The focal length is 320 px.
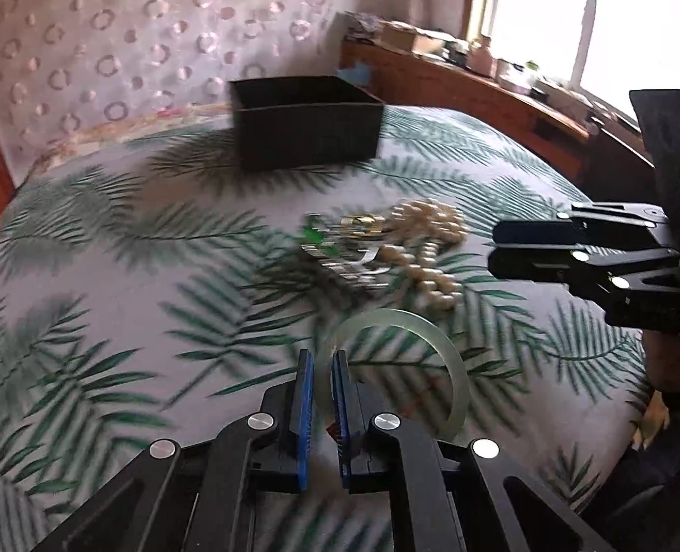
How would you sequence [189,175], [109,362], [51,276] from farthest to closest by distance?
[189,175]
[51,276]
[109,362]

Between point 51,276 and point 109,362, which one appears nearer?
point 109,362

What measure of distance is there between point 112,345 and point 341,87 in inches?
12.84

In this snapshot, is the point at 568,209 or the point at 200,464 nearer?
the point at 200,464

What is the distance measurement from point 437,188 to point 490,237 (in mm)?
67

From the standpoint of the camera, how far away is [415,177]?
0.273 meters

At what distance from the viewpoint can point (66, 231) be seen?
0.600 ft

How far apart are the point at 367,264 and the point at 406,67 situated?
1.817 meters

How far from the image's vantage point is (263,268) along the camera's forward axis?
0.581 ft

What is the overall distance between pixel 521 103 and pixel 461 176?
3.927 feet

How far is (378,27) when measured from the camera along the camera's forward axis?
5.230ft

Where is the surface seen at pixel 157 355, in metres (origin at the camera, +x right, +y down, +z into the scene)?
(-0.087, 0.038, 0.132)

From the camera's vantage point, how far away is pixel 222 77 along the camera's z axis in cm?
166.3

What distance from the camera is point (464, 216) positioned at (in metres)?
0.240

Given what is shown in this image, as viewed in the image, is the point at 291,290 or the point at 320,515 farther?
the point at 291,290

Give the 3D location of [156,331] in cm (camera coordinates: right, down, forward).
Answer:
(-9.2, 2.8, 14.0)

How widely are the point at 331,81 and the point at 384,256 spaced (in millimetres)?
251

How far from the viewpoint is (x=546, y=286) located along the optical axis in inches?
7.69

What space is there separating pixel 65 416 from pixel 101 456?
1.21 inches

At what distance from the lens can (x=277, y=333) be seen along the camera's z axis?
150mm

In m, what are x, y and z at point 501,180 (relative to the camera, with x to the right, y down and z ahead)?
(0.175, -0.103, 0.301)

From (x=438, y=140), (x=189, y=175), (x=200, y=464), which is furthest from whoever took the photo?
(x=438, y=140)

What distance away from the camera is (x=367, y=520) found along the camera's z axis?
9.5 centimetres
